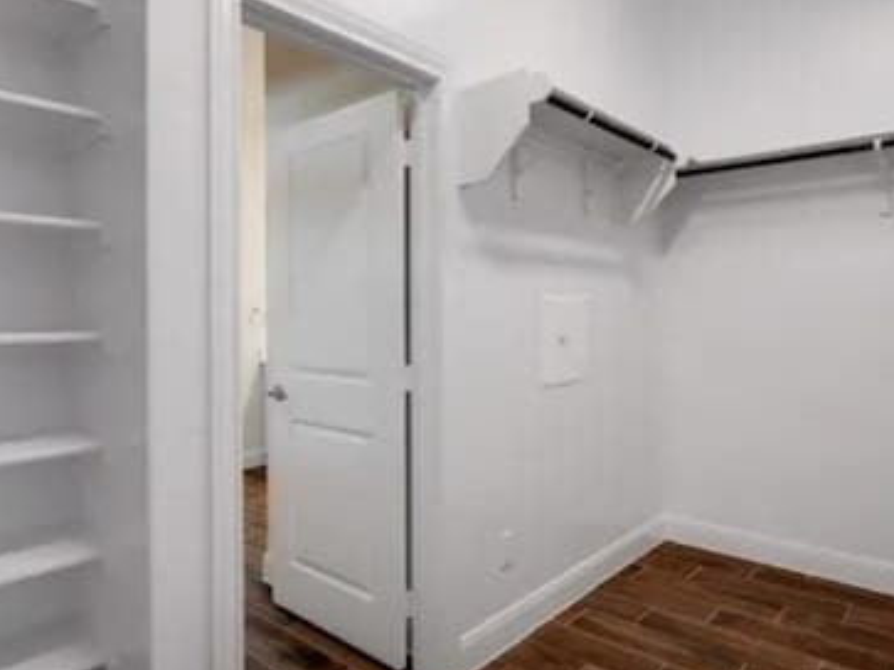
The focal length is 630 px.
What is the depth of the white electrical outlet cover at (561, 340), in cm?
261.3
